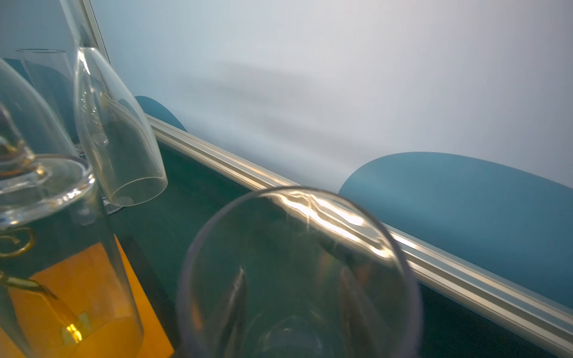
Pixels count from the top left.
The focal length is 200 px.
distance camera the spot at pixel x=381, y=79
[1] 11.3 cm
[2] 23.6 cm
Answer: 2
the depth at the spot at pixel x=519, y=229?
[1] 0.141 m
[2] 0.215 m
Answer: 2
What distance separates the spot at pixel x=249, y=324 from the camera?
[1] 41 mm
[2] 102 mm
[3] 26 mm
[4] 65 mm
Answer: 4
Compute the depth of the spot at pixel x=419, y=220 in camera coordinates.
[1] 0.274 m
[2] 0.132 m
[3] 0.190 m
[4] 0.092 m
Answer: 1
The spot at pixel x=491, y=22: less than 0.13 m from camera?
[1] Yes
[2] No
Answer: 2
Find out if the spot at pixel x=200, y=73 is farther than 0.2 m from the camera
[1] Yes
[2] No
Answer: 1
